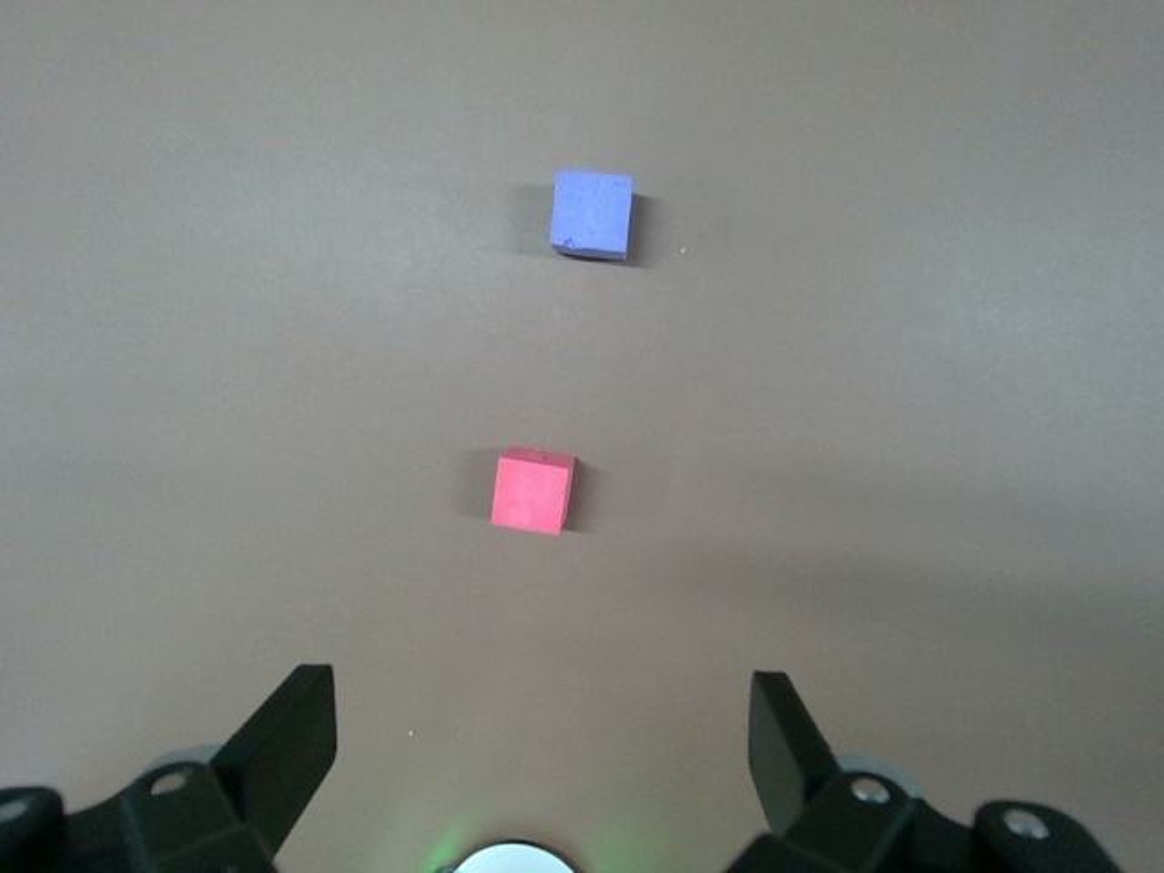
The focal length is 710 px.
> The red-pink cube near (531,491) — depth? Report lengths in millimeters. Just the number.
597
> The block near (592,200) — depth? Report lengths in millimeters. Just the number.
559
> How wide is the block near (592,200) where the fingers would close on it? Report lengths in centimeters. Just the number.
6.1
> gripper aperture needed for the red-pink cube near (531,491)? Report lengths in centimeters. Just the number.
6.3
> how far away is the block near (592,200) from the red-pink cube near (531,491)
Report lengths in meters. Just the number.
0.242
